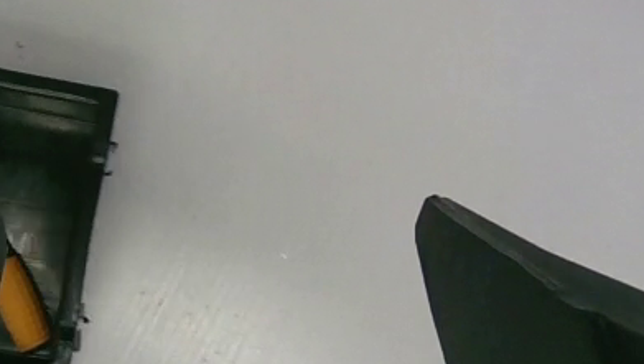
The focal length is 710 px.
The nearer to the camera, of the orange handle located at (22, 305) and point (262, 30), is the orange handle located at (22, 305).
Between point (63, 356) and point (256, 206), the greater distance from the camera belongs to point (256, 206).
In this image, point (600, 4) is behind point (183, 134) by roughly 10 centimetres.
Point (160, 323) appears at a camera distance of 43 centimetres.
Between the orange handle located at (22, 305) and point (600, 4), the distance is 44 centimetres.
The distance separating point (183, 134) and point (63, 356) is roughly 16 centimetres.
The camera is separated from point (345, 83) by 47 centimetres.
